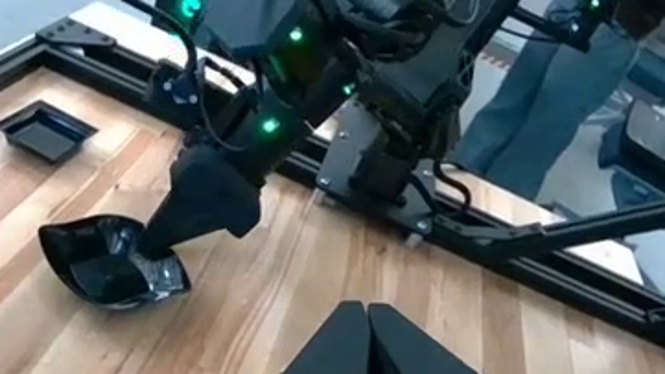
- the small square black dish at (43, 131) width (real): 6.4 cm
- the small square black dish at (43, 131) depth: 52.1 cm
